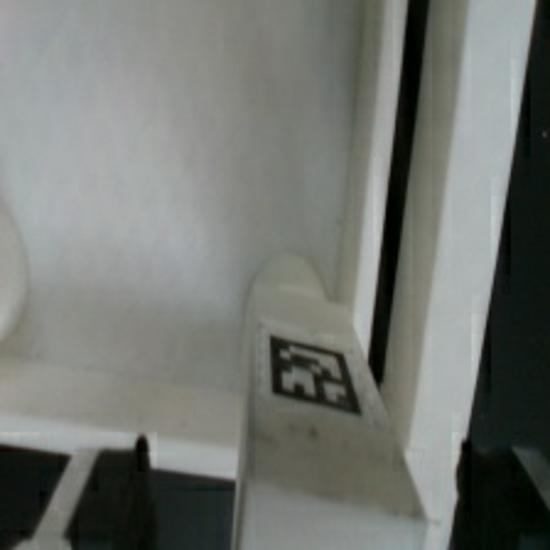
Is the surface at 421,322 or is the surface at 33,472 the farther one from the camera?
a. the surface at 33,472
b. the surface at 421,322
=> a.
